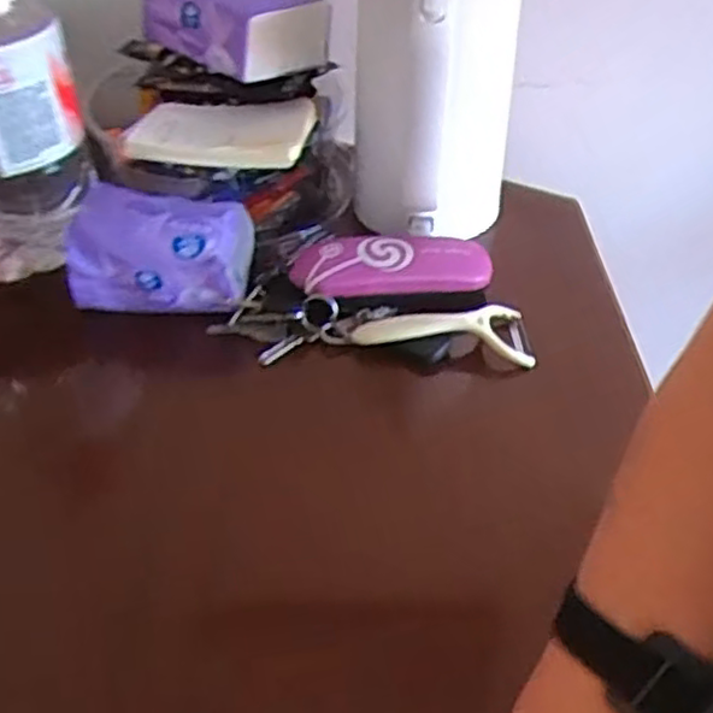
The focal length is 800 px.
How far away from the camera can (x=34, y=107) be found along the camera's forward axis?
596 millimetres

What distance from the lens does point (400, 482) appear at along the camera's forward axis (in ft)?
3.893

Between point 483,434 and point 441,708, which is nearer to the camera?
point 483,434

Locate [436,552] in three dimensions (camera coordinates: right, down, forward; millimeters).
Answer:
(133, 324, 1324)

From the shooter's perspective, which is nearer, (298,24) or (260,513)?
(298,24)

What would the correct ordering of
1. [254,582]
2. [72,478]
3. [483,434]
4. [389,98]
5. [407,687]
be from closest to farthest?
[389,98] → [72,478] → [483,434] → [254,582] → [407,687]

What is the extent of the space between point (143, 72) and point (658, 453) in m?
0.605

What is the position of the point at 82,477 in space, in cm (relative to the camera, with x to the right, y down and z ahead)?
(-33.6, 14.9, 99.1)

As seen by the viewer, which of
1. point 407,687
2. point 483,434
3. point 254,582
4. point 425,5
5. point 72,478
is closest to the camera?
point 425,5

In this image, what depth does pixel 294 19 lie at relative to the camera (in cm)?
63.3

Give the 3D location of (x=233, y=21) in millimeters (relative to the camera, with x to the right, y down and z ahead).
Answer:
(-94, -255, 610)

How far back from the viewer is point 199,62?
0.669 metres

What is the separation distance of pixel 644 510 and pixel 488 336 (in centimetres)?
29.9

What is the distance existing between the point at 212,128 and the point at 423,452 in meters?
0.625

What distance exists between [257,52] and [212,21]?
0.148 feet

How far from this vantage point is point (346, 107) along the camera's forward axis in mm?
758

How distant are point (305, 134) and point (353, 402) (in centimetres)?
46.5

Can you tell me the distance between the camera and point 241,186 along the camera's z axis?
68.8 cm

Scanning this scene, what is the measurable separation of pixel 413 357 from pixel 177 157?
239 mm

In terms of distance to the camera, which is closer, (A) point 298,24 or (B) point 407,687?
(A) point 298,24

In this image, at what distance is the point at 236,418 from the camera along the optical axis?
1013 mm

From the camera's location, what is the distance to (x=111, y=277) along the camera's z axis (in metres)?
0.617

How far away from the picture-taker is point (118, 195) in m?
0.638
